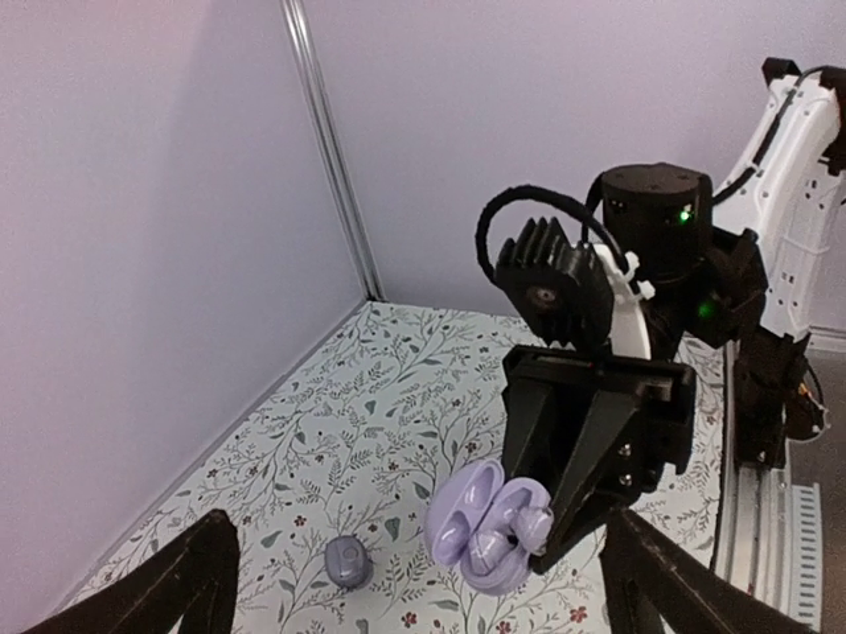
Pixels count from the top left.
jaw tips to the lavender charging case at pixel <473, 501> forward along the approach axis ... 2 in
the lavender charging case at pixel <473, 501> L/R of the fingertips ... right
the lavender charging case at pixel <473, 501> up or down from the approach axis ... down
